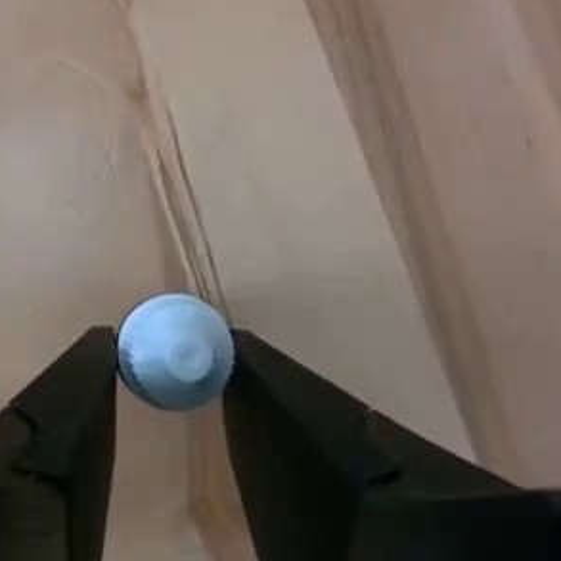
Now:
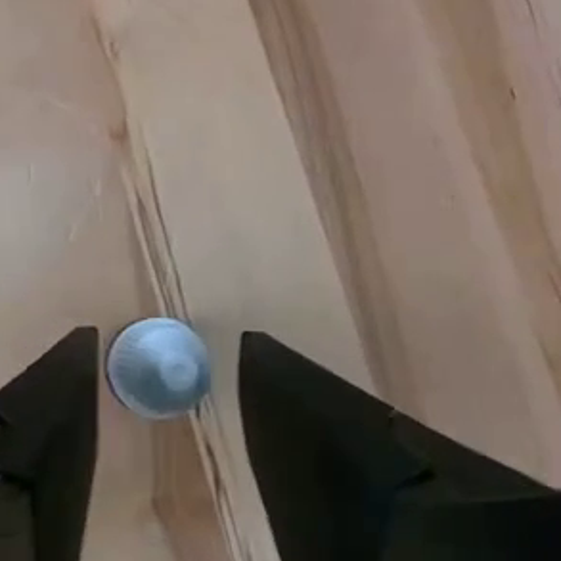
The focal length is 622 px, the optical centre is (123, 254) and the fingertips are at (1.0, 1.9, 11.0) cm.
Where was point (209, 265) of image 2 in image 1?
[244, 233]
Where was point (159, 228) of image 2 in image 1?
[186, 196]
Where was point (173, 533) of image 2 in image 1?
[213, 538]
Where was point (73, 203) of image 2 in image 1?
[87, 173]
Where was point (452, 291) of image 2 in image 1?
[532, 255]
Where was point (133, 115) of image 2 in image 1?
[150, 70]
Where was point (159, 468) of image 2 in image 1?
[195, 467]
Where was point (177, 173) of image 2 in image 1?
[203, 133]
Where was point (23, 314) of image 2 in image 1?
[37, 298]
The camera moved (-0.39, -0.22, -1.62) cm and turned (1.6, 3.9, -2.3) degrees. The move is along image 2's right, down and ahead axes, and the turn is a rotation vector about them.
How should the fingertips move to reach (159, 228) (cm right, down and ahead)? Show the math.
Match in image 1: (186, 196)
Lens distortion: small
Corrected for the turn = (186, 196) rotated by (-1.6, -3.9, 2.3) degrees = (145, 215)
Parallax in x = 145 - 159 = -14 px
Pixels from centre = 145 - 123 = 22 px
Depth = (focal length * move right - pixels from centre * move ahead) / parallax = (622 * (-0.39) - 22 * (-1.62)) / (-14) = (-242.58 - (-35.64)) / (-14) = -206.94 / (-14) = 14.8 cm
Right of the camera = (x - centre x) * depth / focal length = (159 - 123) * 14.8 / 622 = 0.9 cm
Down from the camera = (y - centre y) * depth / focal length = (228 - 254) * 14.8 / 622 = -0.6 cm
Offset = (right, down, depth) - fingertips = (0.9, -0.6, 14.8) - (1.0, 1.9, 11.0) = (-0.1, -2.5, 3.8) cm
Would closing now pinch that exact spot? no
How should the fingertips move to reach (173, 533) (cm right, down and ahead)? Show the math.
Match in image 1: (213, 538)
Lens distortion: small
Corrected for the turn = (213, 538) rotated by (-1.6, -3.9, 2.3) degrees = (159, 560)
Parallax in y = 560 - 533 = 27 px
Pixels from centre = 560 - 254 = 306 px
Depth = (focal length * move down - pixels from centre * move ahead) / parallax = (622 * (-0.22) - 306 * (-1.62)) / 27 = (-136.84 - (-495.72)) / 27 = 358.88 / 27 = 13.3 cm
Right of the camera = (x - centre x) * depth / focal length = (173 - 123) * 13.3 / 622 = 1.1 cm
Down from the camera = (y - centre y) * depth / focal length = (533 - 254) * 13.3 / 622 = 6.0 cm
Offset = (right, down, depth) - fingertips = (1.1, 6.0, 13.3) - (1.0, 1.9, 11.0) = (0.1, 4.1, 2.3) cm
Would closing now pinch that exact spot? no
